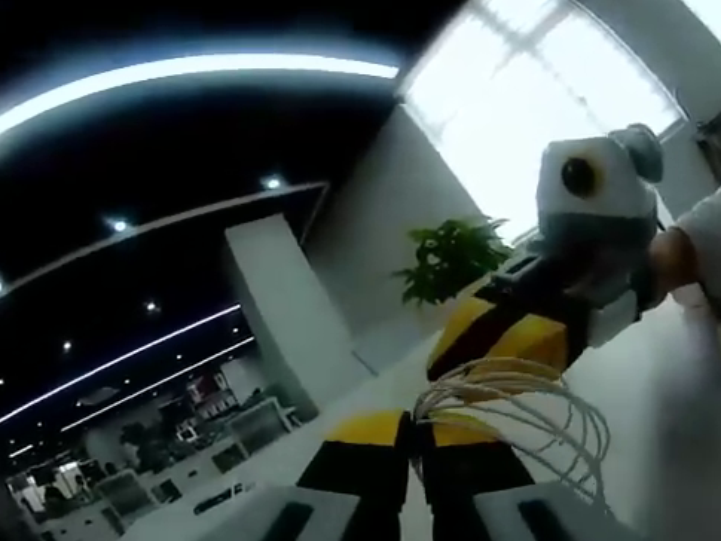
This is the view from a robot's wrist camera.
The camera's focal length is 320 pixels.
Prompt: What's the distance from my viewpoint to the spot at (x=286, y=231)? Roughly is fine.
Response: 327 cm

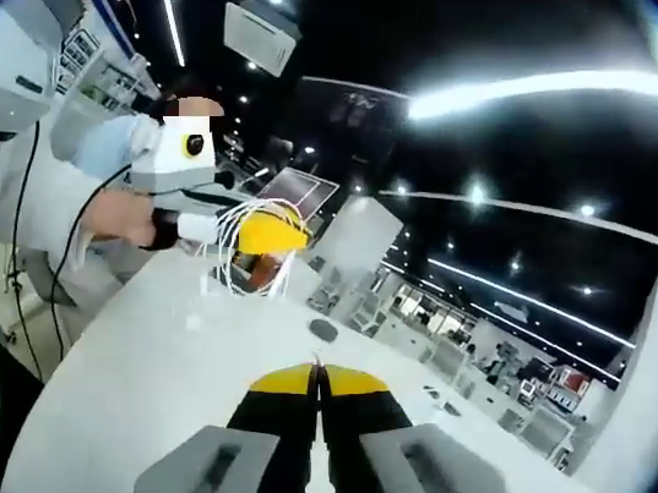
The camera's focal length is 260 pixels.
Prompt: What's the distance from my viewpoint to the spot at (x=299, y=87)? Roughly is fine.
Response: 107 cm

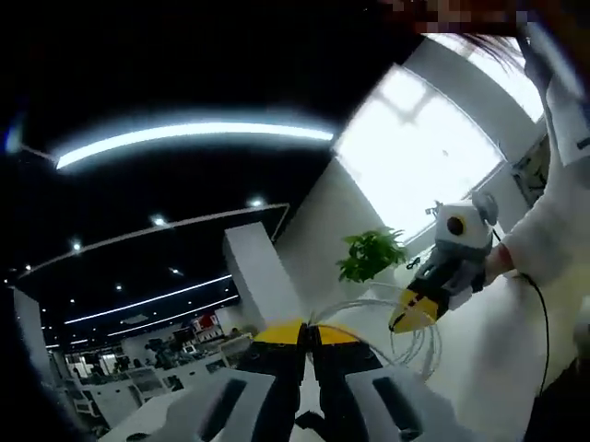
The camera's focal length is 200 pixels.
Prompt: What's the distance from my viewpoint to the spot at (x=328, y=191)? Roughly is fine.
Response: 288 cm

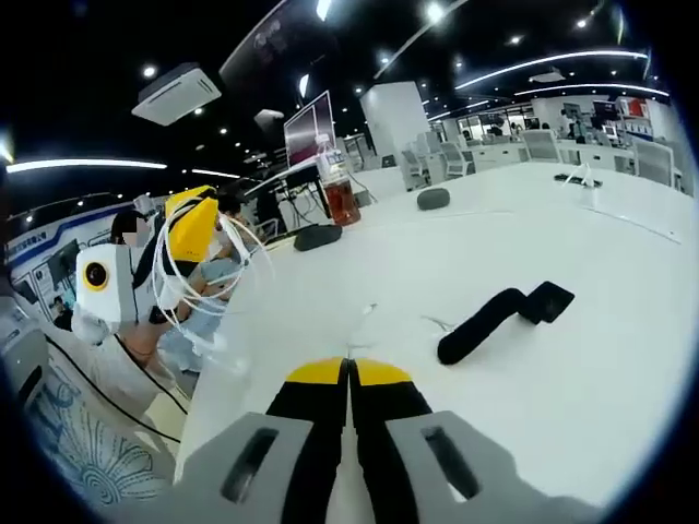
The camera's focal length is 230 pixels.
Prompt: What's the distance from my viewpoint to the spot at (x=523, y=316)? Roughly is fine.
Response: 13 cm

